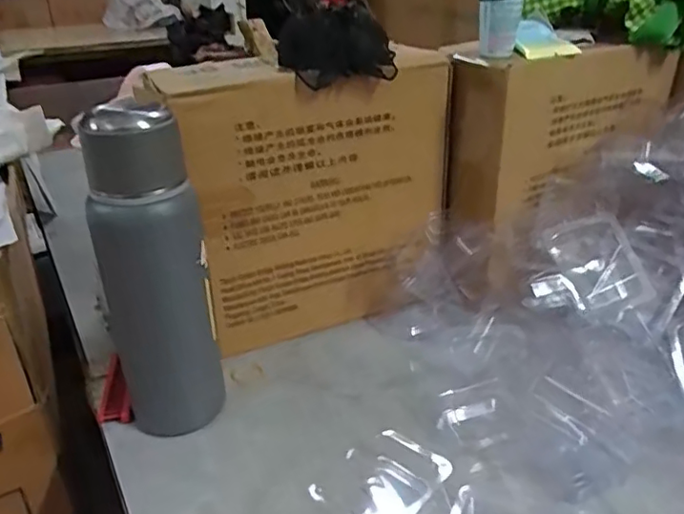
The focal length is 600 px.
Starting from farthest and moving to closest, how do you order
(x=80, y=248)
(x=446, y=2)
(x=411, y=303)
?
(x=446, y=2) → (x=80, y=248) → (x=411, y=303)

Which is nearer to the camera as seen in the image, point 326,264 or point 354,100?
point 354,100

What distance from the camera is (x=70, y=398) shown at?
111.2 cm

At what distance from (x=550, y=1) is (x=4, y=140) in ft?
2.159

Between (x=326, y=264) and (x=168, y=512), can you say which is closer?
(x=168, y=512)

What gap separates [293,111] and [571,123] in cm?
29.8

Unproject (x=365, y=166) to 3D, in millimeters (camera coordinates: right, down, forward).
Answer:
(24, -90, 594)

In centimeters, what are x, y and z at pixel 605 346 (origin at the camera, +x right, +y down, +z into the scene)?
(23.6, 8.0, 53.5)

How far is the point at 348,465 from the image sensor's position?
48.1cm

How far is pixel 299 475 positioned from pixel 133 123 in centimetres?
29.9

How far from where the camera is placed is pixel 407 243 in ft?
2.136

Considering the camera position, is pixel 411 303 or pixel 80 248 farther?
pixel 80 248

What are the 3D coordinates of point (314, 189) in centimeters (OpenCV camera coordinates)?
(-2.7, -6.5, 58.0)

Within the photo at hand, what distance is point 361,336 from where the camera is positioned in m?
0.645

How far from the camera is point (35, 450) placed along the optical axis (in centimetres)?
58.9

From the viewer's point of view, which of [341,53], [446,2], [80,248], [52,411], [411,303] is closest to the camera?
[341,53]

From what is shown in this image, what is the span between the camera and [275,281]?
1.995 ft

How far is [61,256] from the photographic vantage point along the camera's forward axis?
1.037 metres

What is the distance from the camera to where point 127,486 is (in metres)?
0.481

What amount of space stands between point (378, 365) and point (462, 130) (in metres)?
0.254

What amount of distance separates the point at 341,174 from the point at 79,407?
2.591 ft

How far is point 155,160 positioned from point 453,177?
0.311 metres

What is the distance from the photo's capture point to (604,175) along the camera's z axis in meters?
0.658
